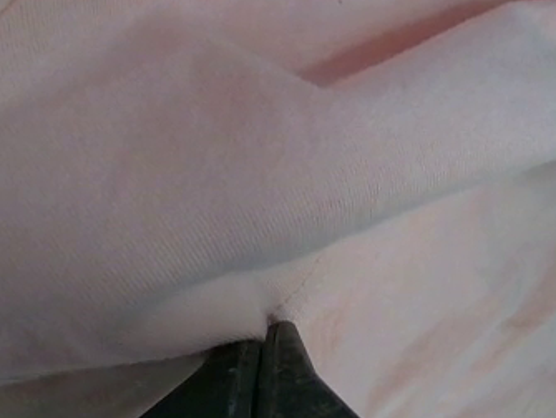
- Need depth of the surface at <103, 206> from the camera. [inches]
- 4.1 inches.
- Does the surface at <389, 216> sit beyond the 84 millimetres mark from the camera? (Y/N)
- Y
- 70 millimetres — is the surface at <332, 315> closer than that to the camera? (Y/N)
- N
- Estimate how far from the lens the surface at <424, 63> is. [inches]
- Roughly 4.9 inches.
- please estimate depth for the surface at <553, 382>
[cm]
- I'd say 24.8 centimetres.
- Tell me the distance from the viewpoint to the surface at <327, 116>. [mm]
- 113 millimetres.
